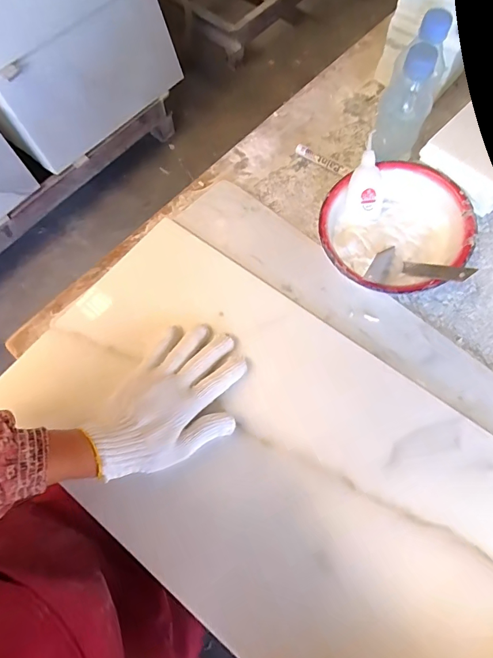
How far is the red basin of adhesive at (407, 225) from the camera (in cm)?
50.6
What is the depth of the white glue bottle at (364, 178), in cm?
51.6
